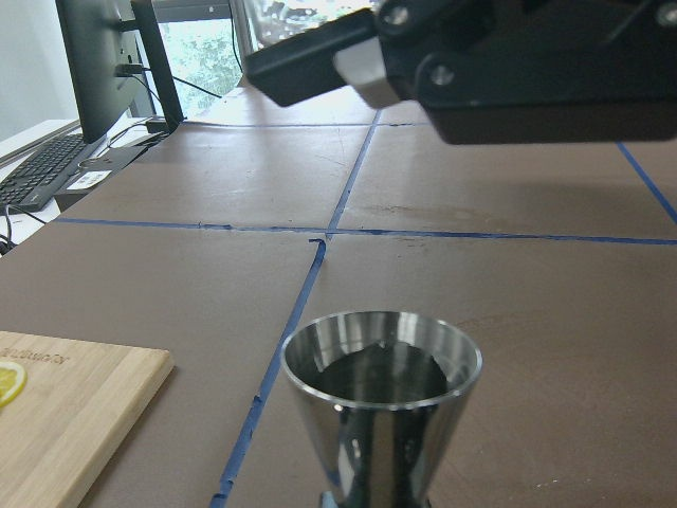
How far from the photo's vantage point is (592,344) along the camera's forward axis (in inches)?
16.18

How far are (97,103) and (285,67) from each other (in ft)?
2.840

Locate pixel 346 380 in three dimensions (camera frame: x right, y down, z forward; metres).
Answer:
(0.002, 0.040, 0.157)

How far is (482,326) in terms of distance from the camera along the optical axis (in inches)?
17.32

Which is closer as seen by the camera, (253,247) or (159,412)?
(159,412)

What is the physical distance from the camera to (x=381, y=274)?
0.520 m

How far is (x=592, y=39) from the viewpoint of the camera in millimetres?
106

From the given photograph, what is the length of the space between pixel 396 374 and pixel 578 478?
0.752 ft

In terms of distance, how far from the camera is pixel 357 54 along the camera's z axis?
13.8 cm

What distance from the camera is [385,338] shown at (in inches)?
6.31

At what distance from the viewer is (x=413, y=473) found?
5.19 inches

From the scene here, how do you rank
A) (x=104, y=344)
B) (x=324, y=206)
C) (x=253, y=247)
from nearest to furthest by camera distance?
(x=104, y=344) → (x=253, y=247) → (x=324, y=206)

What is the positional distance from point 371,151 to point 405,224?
0.835 feet

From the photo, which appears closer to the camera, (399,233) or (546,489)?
(546,489)

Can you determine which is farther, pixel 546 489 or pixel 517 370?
pixel 517 370

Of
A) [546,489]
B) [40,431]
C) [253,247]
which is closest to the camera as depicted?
[546,489]

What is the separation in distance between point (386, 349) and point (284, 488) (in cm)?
21.0

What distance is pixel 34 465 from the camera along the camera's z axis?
33.0 cm

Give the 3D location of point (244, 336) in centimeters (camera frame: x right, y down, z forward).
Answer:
(-8.7, 7.3, 45.3)

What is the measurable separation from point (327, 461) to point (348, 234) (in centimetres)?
46.5

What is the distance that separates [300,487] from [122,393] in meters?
0.160

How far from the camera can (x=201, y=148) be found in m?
0.895

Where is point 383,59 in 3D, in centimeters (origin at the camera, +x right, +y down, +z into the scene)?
(1.2, -5.4, 13.4)
